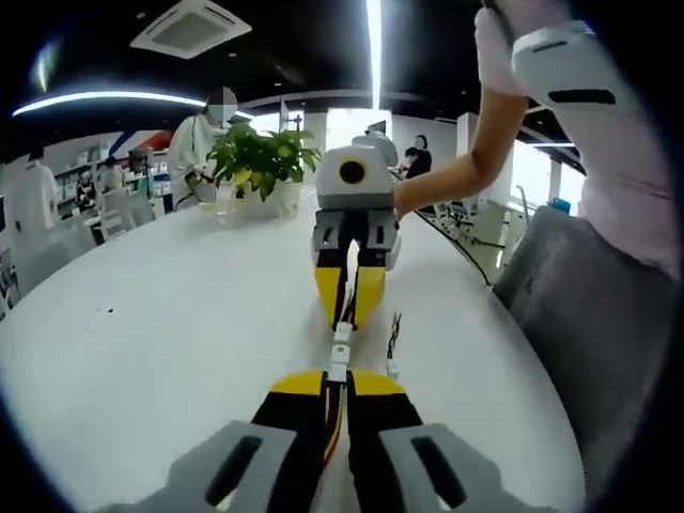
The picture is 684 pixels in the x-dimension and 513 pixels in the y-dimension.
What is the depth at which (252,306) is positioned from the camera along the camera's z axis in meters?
0.267

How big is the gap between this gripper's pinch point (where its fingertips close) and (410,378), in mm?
94

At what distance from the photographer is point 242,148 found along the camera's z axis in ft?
1.763

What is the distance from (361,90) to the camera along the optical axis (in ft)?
11.593

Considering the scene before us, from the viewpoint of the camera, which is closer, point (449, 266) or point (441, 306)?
point (441, 306)

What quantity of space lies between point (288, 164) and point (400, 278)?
48.1cm

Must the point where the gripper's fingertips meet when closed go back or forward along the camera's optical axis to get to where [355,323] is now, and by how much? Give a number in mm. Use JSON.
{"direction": "forward", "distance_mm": 25}

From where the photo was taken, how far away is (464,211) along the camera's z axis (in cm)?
288.8

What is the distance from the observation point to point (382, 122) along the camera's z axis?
2.405 meters

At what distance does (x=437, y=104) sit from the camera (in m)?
3.491

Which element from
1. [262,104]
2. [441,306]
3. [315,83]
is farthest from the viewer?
[262,104]

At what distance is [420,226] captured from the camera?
0.670 m

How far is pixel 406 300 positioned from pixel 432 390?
14.4cm

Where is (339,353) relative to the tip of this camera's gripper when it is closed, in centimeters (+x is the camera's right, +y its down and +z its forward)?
(0.2, 0.2, 0.4)

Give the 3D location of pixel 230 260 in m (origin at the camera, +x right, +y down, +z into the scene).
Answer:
(-0.211, -0.009, 0.394)

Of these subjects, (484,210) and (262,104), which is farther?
(262,104)

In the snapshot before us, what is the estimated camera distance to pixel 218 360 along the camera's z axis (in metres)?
0.179

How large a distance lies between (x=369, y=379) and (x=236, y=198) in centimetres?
67.4

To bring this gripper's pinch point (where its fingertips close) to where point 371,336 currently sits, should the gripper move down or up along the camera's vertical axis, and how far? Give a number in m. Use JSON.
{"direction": "down", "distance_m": 0.024}

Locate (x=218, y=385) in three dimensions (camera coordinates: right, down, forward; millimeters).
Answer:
(-106, 104, 153)

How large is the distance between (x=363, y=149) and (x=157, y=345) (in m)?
0.300

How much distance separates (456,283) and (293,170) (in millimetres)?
550

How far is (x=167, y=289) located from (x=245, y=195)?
41.0 centimetres

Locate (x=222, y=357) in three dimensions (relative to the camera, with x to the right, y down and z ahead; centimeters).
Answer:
(-11.4, 8.9, 18.4)

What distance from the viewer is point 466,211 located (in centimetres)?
287.9

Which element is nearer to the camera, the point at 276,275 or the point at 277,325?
the point at 277,325

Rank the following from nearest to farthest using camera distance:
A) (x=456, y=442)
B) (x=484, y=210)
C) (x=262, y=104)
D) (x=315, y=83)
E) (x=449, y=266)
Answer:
(x=456, y=442) → (x=449, y=266) → (x=484, y=210) → (x=315, y=83) → (x=262, y=104)
